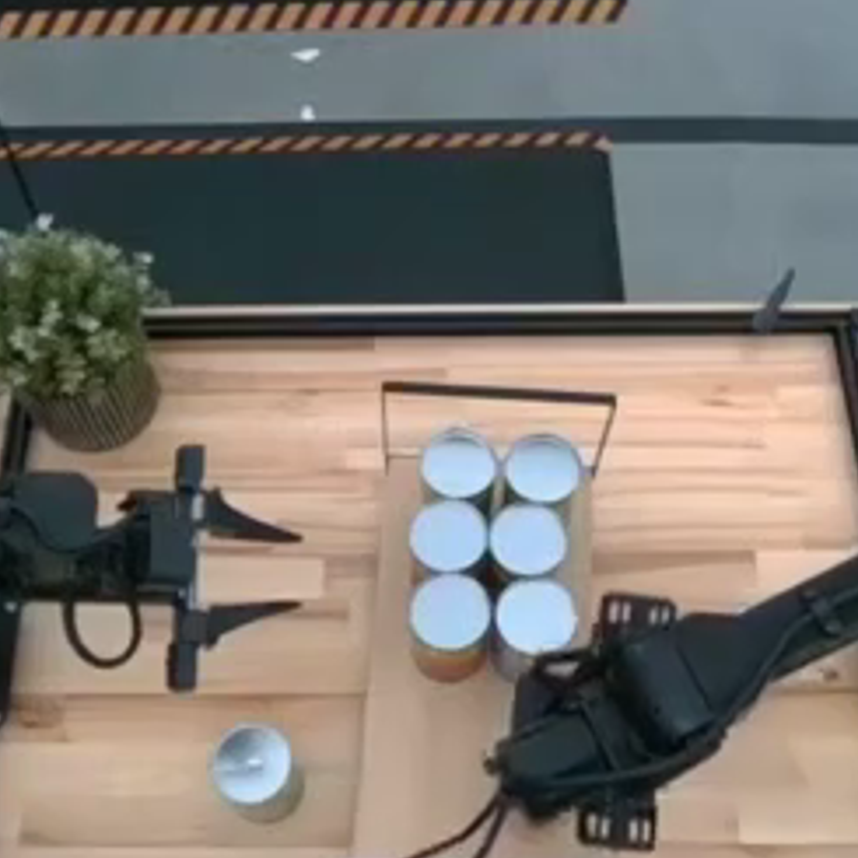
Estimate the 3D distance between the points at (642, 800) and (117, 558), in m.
0.415
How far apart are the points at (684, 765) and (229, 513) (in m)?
0.386
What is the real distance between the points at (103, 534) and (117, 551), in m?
0.019
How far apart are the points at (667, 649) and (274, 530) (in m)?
0.341
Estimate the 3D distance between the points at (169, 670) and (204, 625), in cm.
4.1
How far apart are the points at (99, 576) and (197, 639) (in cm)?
8.3
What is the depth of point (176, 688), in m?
0.795
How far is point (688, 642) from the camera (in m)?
0.635
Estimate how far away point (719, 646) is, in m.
0.632
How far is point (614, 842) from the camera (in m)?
0.779
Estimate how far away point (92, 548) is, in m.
0.803
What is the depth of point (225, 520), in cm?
83.5
